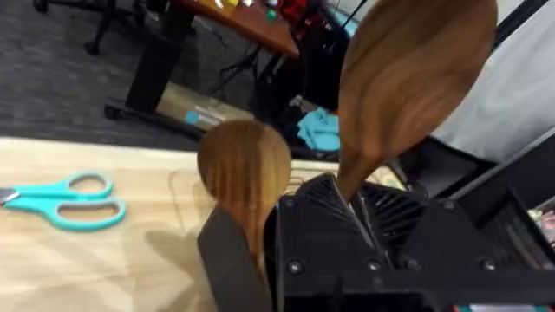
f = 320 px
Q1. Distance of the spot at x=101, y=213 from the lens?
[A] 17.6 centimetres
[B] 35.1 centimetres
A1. B

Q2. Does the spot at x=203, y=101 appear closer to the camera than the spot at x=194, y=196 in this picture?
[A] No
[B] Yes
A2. A

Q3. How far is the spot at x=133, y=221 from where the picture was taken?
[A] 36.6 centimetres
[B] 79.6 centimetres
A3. A

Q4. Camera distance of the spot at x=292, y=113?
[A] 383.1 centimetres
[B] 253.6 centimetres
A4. B

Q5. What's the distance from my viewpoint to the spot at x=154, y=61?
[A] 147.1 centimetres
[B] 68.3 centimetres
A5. A

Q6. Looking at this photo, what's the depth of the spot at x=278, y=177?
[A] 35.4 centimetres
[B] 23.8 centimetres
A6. B

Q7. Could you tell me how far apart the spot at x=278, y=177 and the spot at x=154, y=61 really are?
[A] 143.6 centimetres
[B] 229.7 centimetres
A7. A

